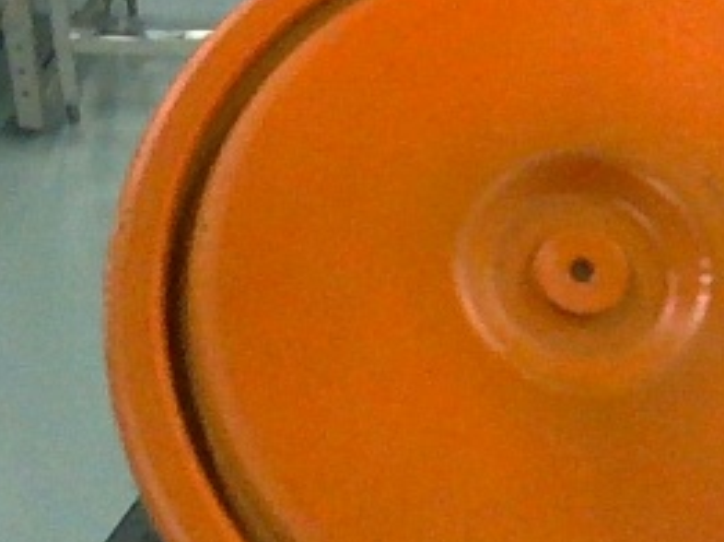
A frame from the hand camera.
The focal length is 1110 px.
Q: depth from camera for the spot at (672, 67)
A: 6.5 cm.
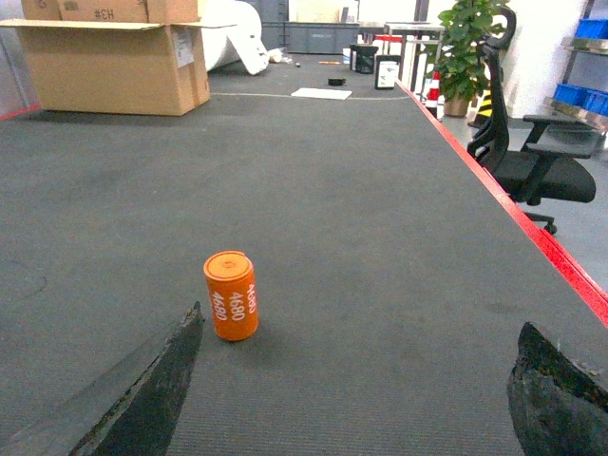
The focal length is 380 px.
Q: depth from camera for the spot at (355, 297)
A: 44.6 cm.
